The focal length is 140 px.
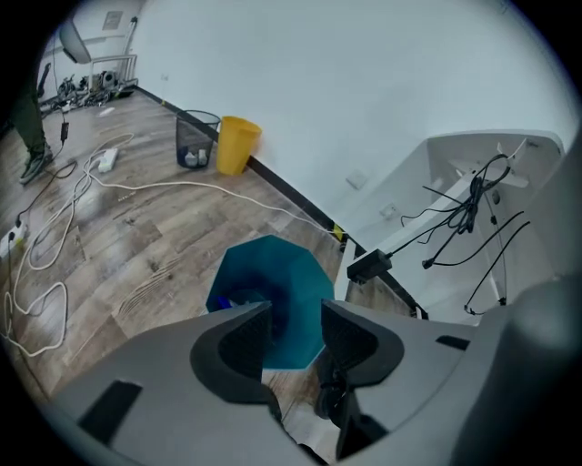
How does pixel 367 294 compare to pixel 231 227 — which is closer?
pixel 231 227

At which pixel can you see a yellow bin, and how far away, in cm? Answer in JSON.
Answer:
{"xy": [238, 145], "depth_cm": 61.6}

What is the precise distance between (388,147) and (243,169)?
824 mm

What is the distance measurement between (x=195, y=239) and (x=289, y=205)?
1.881 ft

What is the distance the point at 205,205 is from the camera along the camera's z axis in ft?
1.852

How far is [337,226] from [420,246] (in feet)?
1.722

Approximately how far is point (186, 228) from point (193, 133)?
1.619 ft

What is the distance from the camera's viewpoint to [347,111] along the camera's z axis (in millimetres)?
507

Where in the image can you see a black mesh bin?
(195, 139)

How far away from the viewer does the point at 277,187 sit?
886 mm

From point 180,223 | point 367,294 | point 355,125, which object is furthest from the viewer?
point 367,294

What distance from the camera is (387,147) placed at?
0.519m

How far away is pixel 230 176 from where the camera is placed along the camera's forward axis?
75.1cm

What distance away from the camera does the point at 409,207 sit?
23.76 inches

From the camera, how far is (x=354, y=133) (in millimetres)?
551

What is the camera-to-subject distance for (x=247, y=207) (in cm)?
68.3

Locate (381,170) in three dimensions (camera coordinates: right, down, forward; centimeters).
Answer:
(41.8, -30.4, 58.7)

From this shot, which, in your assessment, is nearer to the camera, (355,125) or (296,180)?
(355,125)

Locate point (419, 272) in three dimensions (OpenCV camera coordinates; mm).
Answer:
(820, 272, 722)
